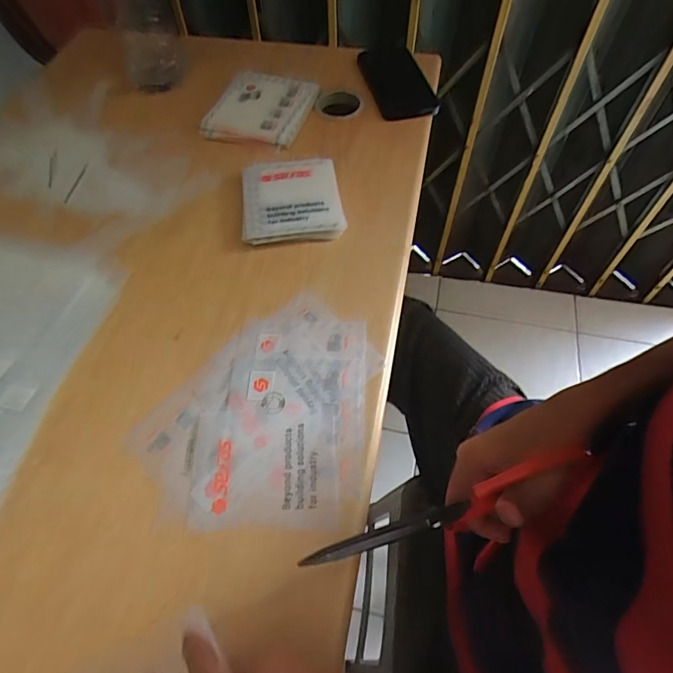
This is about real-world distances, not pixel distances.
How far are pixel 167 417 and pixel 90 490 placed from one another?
7.4 centimetres

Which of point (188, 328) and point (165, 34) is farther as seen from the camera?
point (165, 34)

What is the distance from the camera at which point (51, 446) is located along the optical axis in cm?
34.8

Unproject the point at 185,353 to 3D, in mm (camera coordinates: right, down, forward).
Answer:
(-135, 15, 395)

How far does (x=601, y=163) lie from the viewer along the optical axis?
1.016 m

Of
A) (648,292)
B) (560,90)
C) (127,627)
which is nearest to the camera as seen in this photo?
(127,627)

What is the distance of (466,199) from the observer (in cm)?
117.3

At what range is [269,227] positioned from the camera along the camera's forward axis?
45.4 centimetres

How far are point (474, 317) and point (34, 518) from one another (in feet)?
3.973

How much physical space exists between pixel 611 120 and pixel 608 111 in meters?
0.024

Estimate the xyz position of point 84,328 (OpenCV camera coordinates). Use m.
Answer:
(-0.232, -0.007, 0.404)

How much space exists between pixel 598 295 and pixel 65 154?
139.2cm

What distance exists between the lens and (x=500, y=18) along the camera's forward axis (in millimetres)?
819

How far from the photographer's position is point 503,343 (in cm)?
129.7

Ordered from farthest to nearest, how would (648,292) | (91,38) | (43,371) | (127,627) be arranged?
(648,292)
(91,38)
(43,371)
(127,627)

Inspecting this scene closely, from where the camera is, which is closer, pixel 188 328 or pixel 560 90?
pixel 188 328

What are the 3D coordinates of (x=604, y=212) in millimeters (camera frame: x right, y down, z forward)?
(677, -313, 1126)

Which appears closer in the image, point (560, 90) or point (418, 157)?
point (418, 157)

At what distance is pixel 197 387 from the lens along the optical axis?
374 mm

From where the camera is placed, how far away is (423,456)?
0.618 m

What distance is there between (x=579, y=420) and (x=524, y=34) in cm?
87.3

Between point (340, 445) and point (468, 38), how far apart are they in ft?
3.851

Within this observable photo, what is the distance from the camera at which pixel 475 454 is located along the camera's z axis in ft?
1.080
